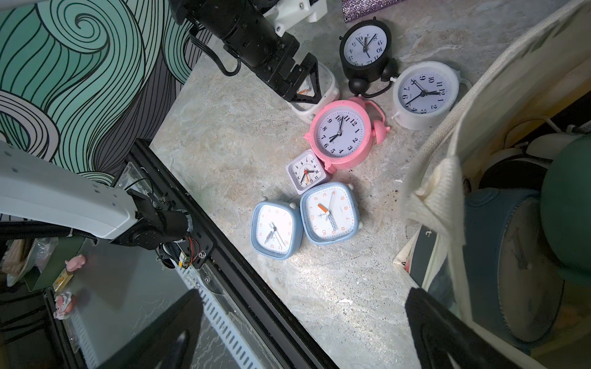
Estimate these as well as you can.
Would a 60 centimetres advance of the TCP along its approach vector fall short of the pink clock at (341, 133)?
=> No
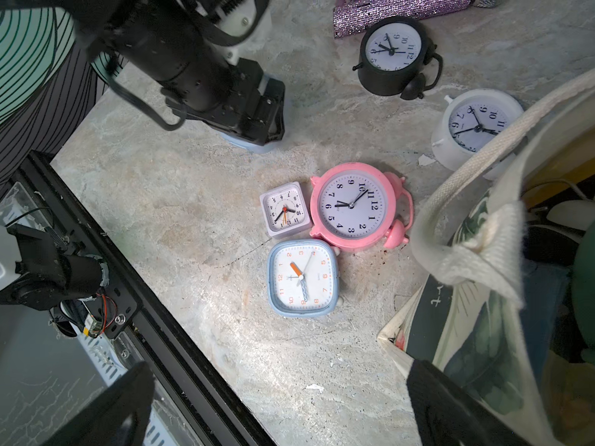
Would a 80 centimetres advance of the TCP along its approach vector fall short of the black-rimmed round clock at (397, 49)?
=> No
